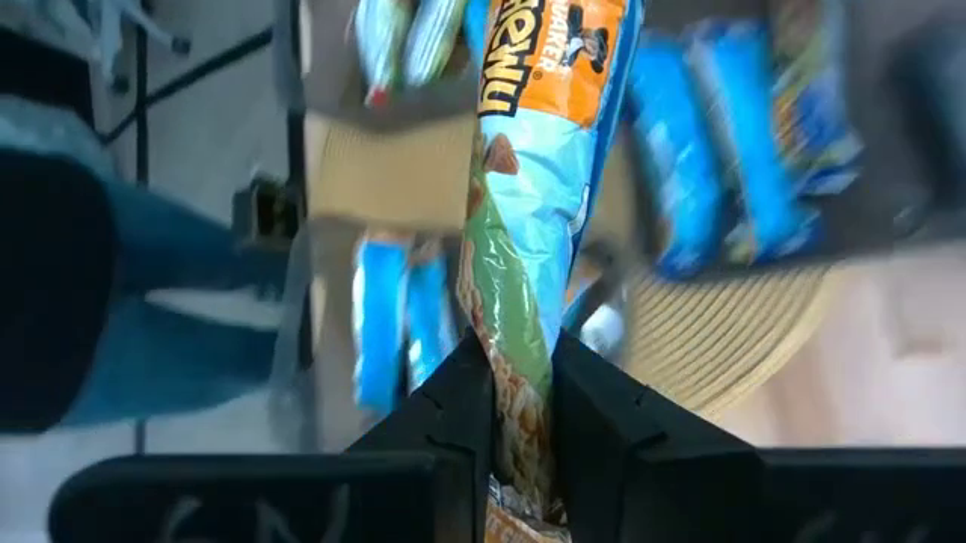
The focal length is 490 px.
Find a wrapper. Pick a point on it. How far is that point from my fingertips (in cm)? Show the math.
Where the fingertips would meet: pixel (527, 352), depth ≈ 10.9 cm
Wrapper: pixel (666, 107), depth ≈ 25.6 cm
Ahead = object depth - fingertip depth = 25.6 - 10.9 = 14.7 cm
Right of the fingertips ≈ 8.7 cm
Down from the fingertips ≈ -10.3 cm
Straight-line distance = √(ahead² + right² + down²) = √(14.7² + 8.7² + (-10.3)²) = 19.9 cm
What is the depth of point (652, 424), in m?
0.065
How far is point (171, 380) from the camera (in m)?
0.707
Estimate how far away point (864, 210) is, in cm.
22.6
